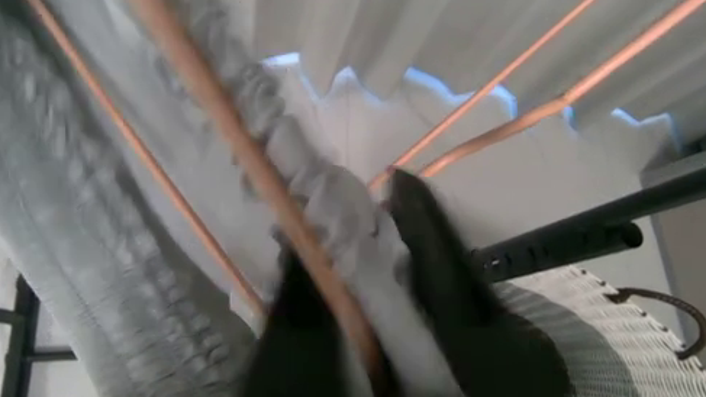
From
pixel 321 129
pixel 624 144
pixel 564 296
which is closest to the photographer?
pixel 564 296

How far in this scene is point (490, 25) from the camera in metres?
1.066

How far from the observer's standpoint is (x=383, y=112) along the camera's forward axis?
126.9cm

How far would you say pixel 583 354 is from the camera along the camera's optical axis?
36.99 inches

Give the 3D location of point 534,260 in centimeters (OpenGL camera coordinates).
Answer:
(19.7, -6.7, -52.7)

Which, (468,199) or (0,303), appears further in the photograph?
(468,199)

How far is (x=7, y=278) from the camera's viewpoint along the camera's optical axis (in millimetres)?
911

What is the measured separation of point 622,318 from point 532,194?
579mm

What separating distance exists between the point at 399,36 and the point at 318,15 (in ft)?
0.617

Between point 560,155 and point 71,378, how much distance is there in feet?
4.399

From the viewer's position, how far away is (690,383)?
2.479 feet

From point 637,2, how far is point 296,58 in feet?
2.491

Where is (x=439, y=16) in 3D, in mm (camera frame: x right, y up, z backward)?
(177, 376, -978)

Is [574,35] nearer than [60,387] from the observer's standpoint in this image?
No

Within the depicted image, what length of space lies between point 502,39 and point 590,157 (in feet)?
1.746

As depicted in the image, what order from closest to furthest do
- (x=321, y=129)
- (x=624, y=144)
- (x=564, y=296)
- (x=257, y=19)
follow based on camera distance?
(x=564, y=296) < (x=257, y=19) < (x=321, y=129) < (x=624, y=144)

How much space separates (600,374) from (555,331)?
4.18 inches

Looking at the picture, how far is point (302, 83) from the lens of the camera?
122.6cm

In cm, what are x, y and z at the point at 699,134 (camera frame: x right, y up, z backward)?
(104.7, 19.6, -147.0)

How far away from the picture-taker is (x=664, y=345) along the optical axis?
2.502ft

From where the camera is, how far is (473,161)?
1305mm

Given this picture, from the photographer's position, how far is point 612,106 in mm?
1304

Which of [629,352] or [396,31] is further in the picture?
[396,31]
